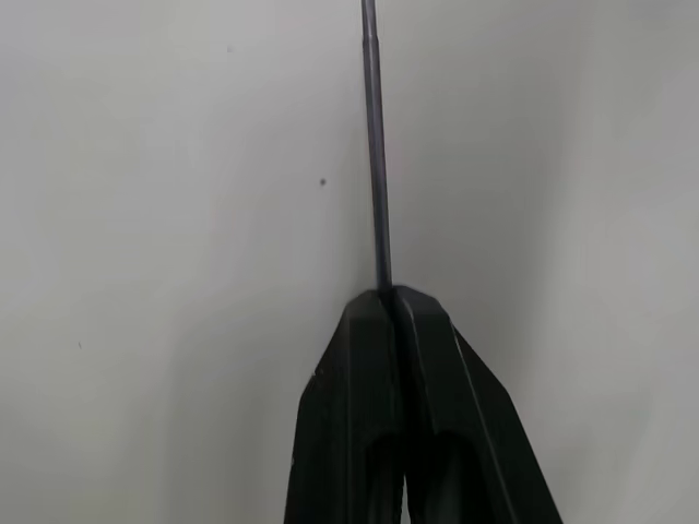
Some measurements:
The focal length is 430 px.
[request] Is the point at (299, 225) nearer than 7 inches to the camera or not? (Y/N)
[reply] Y
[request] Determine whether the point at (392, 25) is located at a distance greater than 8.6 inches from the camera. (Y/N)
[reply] N
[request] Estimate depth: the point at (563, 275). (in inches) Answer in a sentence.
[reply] The z-distance from the camera to the point at (563, 275) is 4.2 inches.
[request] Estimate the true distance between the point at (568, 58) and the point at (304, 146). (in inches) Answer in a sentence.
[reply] The distance of the point at (568, 58) from the point at (304, 146) is about 2.6 inches.
